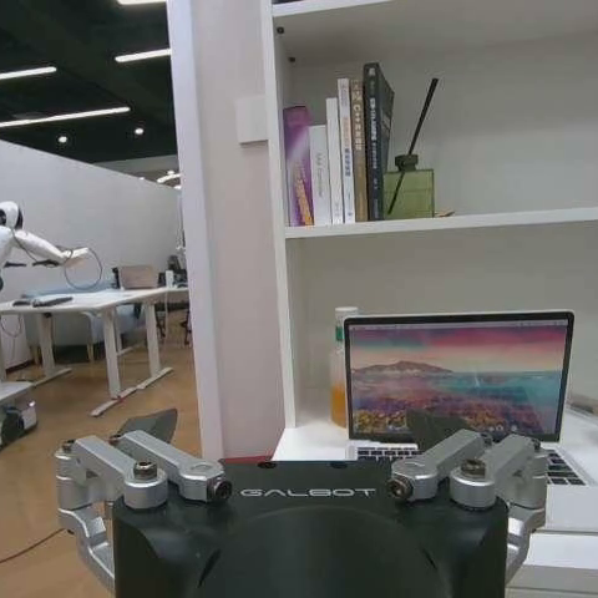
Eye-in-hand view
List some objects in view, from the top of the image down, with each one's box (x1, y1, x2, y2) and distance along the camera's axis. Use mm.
book: [364, 62, 394, 221]; 809 mm
book: [338, 78, 355, 223]; 812 mm
book: [350, 80, 369, 222]; 815 mm
book: [326, 97, 344, 224]; 826 mm
book: [283, 106, 313, 225]; 841 mm
book: [309, 125, 331, 225]; 838 mm
green box: [384, 169, 435, 219]; 873 mm
orange juice bottle: [330, 306, 359, 427]; 839 mm

